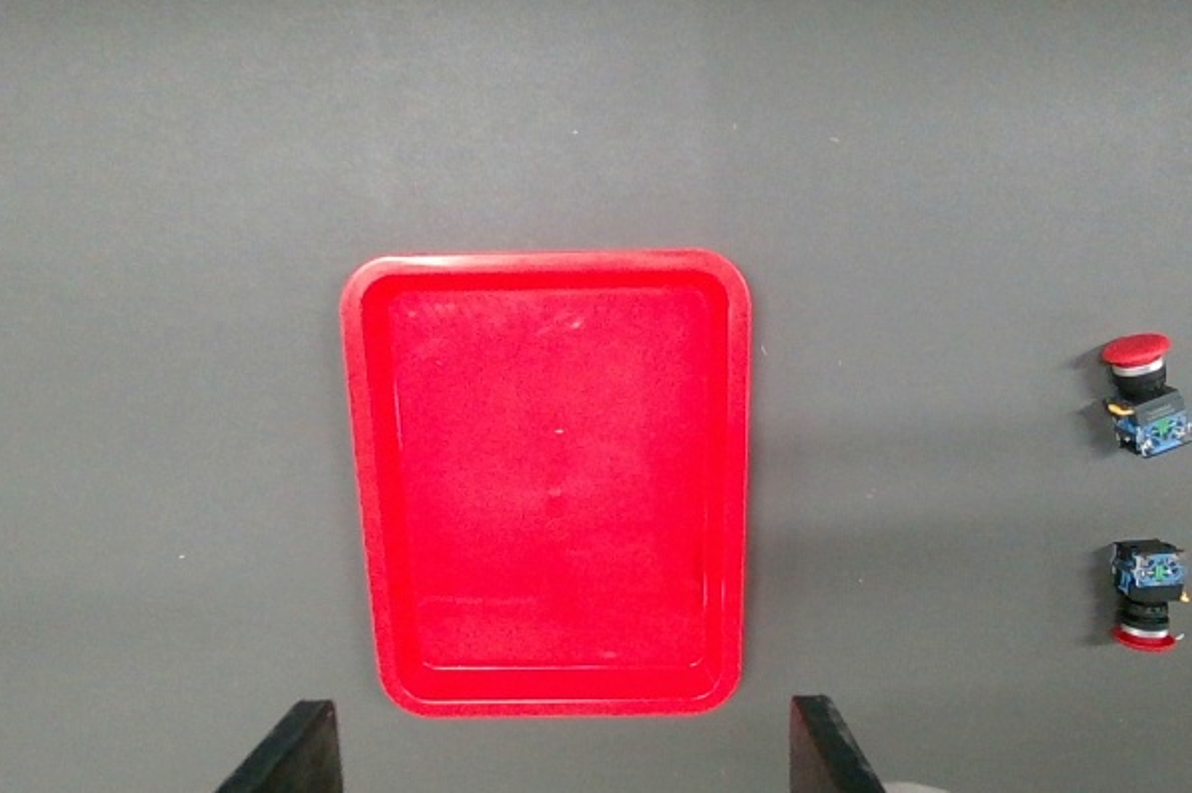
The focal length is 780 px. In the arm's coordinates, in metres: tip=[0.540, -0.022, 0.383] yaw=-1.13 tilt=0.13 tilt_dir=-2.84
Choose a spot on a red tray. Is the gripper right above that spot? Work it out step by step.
Red tray: at (547, 507)
Spot straight below the gripper: (611, 423)
Error right in the picture ~ -0.049 m
Error up in the picture ~ -0.061 m
Picture right, in the arm's axes = (cos(yaw), sin(yaw)) = (cos(-1.13), sin(-1.13)) = (0.427, -0.904)
Picture up, in the arm's axes = (-sin(yaw), cos(yaw)) = (0.904, 0.427)
Move = error right * picture right + error up * picture up = -0.049 * (0.427, -0.904) + (-0.061) * (0.904, 0.427) = (-0.076, 0.018) m
Goal = tip + move = (0.540, -0.022) + (-0.076, 0.018) = (0.464, -0.004) m
Distance to move = sqrt((-0.076)**2 + 0.018**2) = 0.078 m
Lined up (within 0.02 m)? 0.078 >= 0.02, so no
